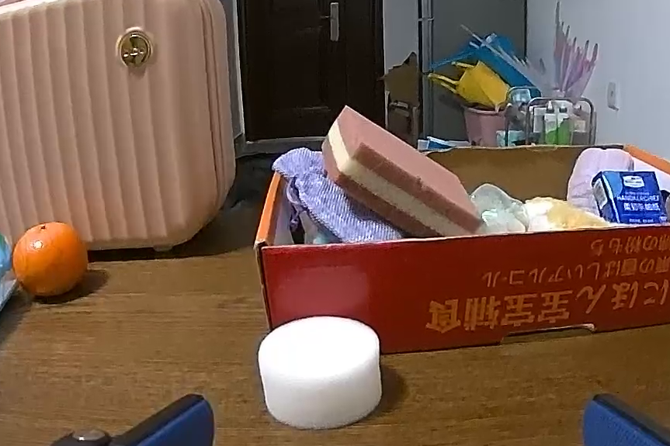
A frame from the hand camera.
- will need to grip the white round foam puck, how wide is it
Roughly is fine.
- 58 mm.
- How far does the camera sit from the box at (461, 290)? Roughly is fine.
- 319 mm.
